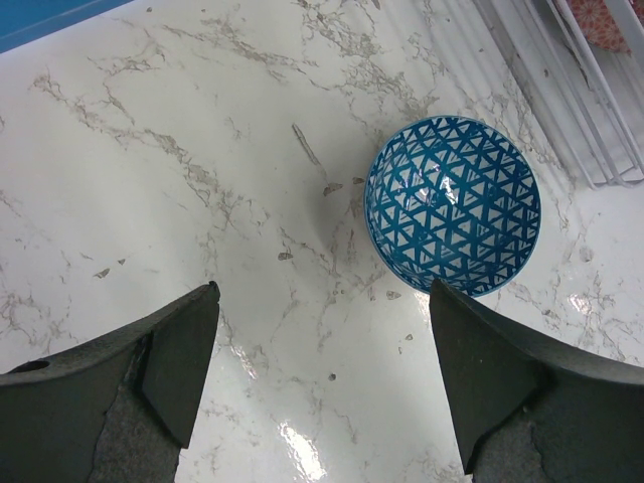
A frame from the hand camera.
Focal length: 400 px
camera-to-spot at [102, 435] distance ... 7.3 cm
camera-to-spot at [534, 319] distance ... 30.7 cm
camera-to-spot at [159, 269] distance ... 27.6 cm
camera-to-spot at [470, 24] distance ... 32.5 cm
camera-to-spot at [337, 295] distance ... 29.0 cm
camera-to-spot at [509, 85] distance ... 32.4 cm
the spot at [4, 139] distance to camera ... 27.2 cm
spatial distance the spot at [159, 269] to the spot at [470, 24] ... 31.4 cm
